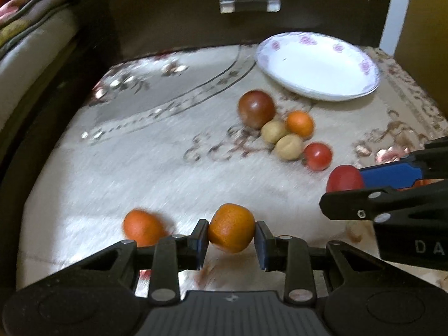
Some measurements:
> Which way should the camera pan to bring the red tomato seen at (345, 177) to the centre of the view, left or right?
a. right
b. left
a
> Suppose I rotate this shot 90° clockwise to make it portrait. Will the orange fruit seen at (232, 224) sit lower or higher in the frame than the red tomato seen at (345, 177)?
a. higher
b. lower
a
